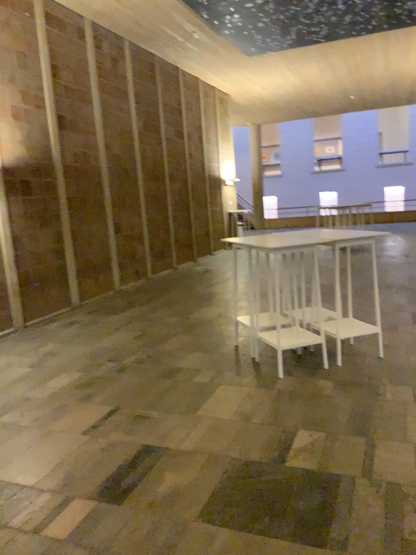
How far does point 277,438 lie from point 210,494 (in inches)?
27.9

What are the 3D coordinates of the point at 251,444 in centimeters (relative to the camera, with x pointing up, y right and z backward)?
(-113, 29, -299)

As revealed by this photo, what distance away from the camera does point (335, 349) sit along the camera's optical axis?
15.0ft

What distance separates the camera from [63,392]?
13.4 ft

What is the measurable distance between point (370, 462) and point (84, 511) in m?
1.64

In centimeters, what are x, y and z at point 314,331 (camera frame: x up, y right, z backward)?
(-60, 106, -456)

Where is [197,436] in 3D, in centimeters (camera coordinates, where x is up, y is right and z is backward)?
(-113, -7, -316)

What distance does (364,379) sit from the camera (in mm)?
3902

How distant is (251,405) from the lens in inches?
140

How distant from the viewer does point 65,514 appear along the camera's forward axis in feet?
8.05

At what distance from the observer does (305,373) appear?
13.6 feet

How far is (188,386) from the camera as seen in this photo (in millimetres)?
4035

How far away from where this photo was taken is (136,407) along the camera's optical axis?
12.0 feet

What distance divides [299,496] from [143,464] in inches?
38.5

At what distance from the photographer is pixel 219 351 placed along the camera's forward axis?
4.81m

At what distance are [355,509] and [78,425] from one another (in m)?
2.05
